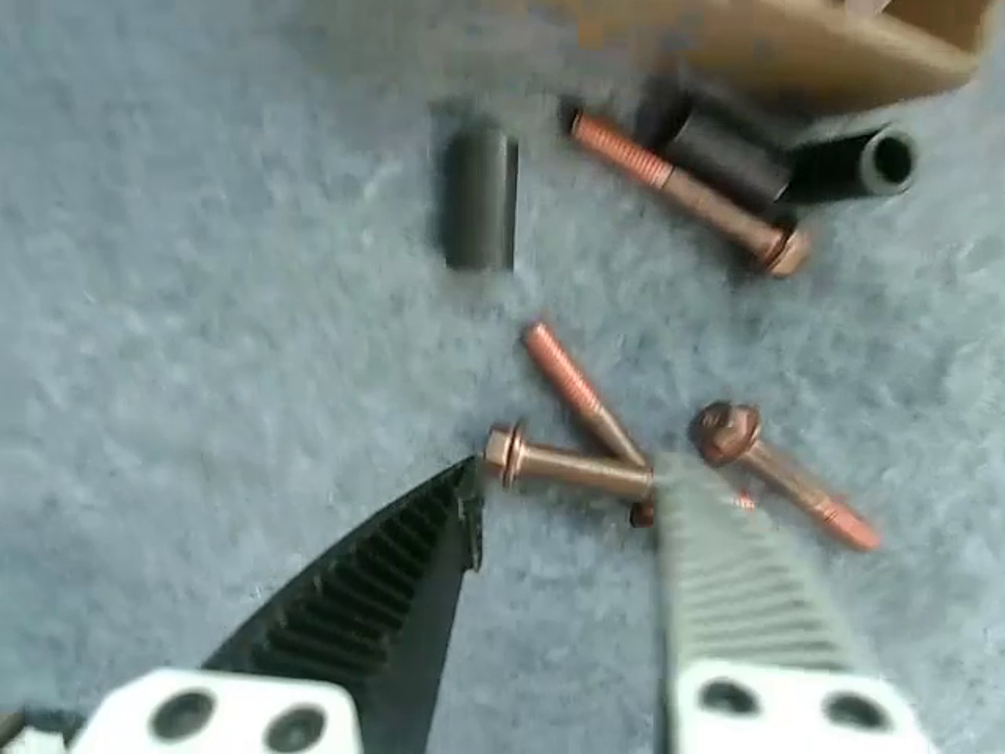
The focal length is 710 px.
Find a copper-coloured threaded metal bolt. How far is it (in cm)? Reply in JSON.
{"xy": [511, 456], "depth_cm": 19.7}
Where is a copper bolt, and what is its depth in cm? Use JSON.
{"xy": [779, 250], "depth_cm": 19.4}
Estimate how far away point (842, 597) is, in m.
0.23
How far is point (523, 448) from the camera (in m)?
0.20
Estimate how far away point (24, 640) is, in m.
0.19
